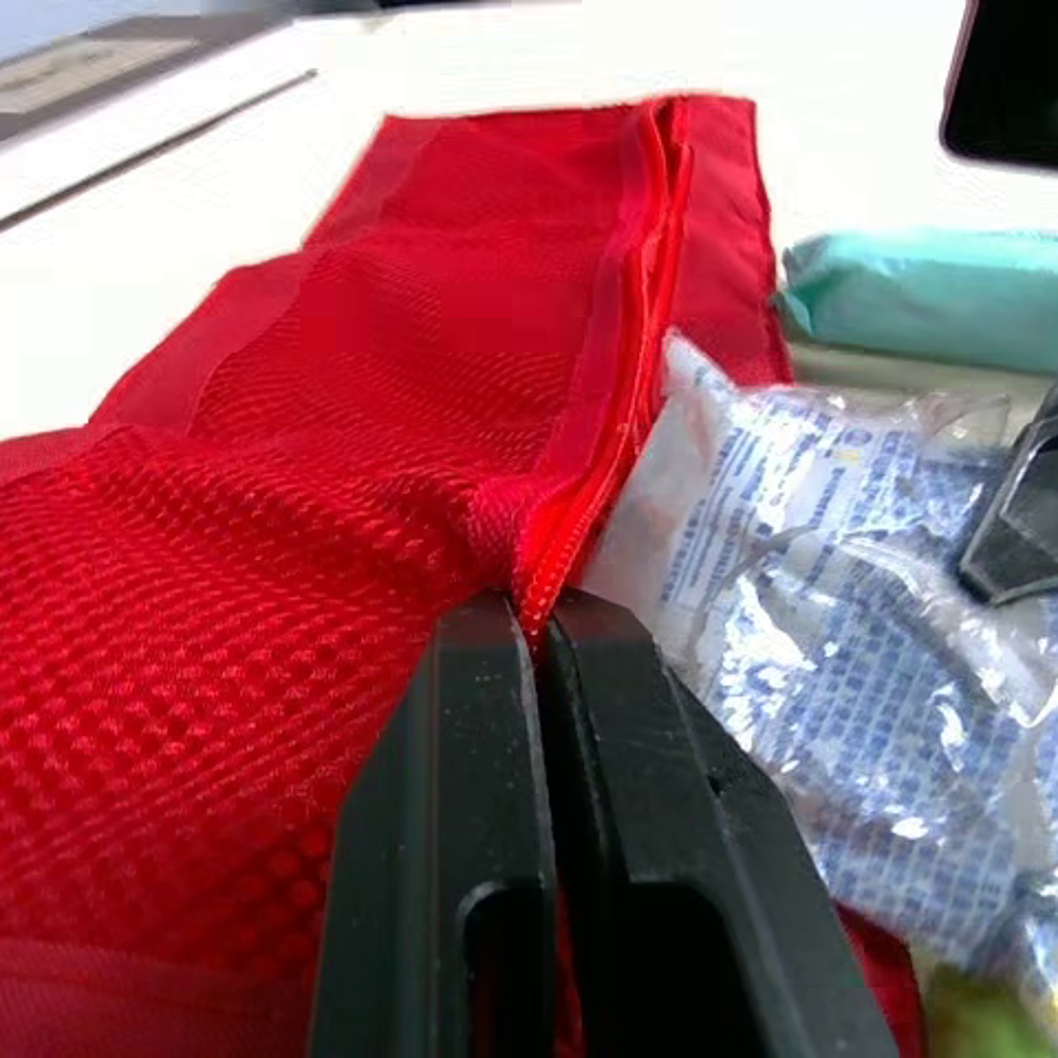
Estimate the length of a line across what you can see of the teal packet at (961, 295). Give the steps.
Real span ≈ 3.3 cm
Endpoints: (955, 361), (967, 232)
Apparent span = √((967 − 955)² + (361 − 232)²) = 130 px
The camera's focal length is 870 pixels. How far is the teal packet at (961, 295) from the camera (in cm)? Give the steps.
Depth = focal length × real span / apparent span = 870 × 3.3 / 130 = 22.1 cm
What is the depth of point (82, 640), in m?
0.121
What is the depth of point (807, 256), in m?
0.241
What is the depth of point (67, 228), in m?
0.399
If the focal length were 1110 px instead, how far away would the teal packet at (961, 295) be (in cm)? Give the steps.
Depth = focal length × real span / apparent span = 1110 × 3.3 / 130 = 28.2 cm
